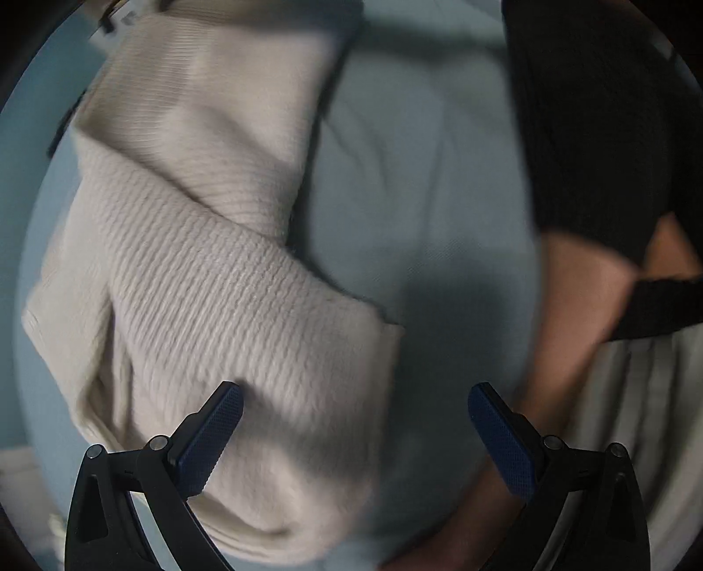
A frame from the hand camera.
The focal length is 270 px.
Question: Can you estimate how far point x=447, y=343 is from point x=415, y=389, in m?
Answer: 0.028 meters

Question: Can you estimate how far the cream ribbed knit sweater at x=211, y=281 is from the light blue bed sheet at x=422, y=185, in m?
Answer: 0.115 meters

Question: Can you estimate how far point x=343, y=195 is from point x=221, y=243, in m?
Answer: 0.067 meters

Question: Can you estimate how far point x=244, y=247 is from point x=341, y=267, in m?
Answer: 0.048 meters

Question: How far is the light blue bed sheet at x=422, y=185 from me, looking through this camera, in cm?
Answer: The depth is 13.5 centimeters.

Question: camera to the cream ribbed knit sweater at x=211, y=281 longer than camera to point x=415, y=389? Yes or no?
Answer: no

